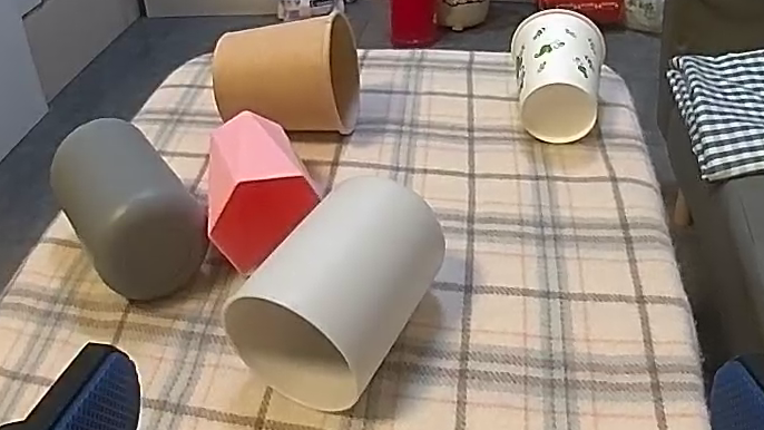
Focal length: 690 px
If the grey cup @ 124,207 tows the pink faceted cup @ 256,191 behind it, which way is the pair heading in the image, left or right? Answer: left
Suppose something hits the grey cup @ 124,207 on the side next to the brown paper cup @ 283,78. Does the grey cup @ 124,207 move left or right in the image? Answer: left
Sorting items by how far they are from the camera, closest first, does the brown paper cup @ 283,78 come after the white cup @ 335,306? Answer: yes
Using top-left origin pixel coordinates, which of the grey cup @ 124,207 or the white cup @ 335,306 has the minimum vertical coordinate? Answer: the grey cup
